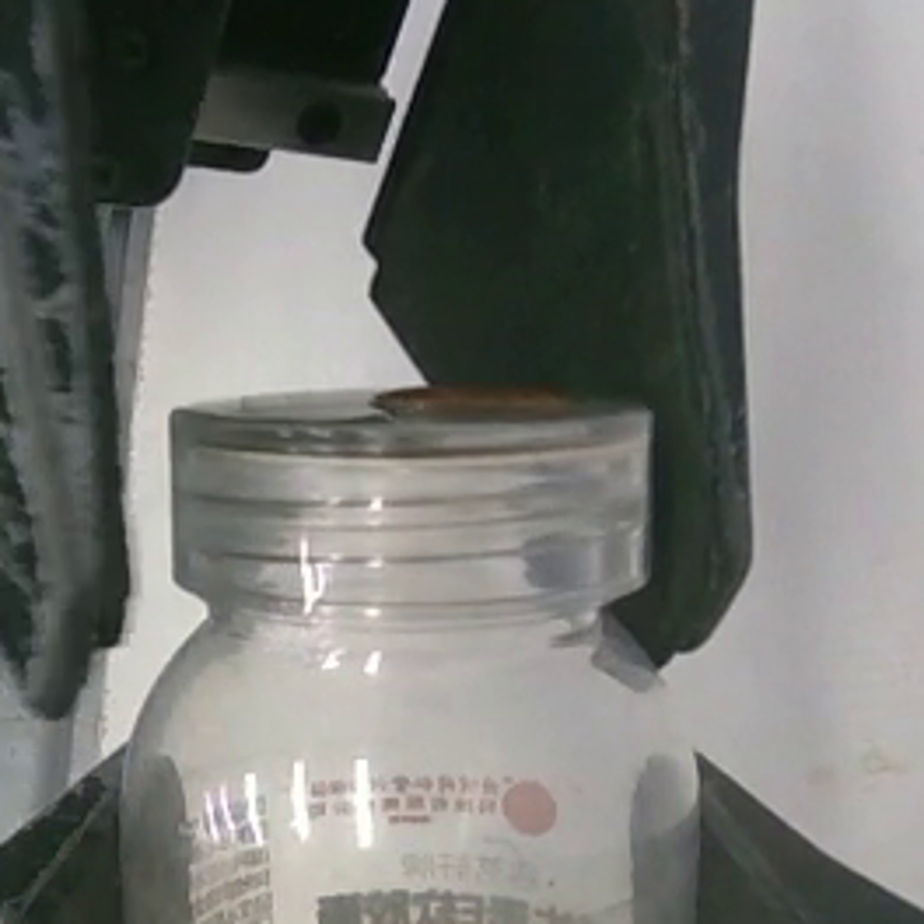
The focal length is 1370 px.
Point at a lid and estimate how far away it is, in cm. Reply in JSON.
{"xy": [358, 498], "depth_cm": 9.5}
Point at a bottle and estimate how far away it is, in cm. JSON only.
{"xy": [411, 782], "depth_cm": 9.8}
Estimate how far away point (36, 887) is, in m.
0.10
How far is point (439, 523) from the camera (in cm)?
9.6
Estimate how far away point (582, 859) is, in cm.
10.2
